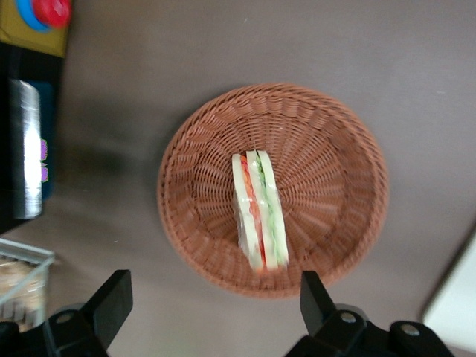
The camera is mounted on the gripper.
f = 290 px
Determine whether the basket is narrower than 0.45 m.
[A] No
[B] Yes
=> B
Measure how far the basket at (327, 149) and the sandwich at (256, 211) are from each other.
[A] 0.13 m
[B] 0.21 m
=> A
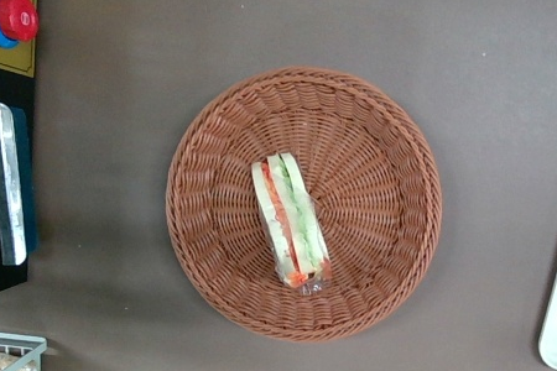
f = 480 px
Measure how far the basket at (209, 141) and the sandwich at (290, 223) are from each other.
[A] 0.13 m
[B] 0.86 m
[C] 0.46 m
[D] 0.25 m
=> A
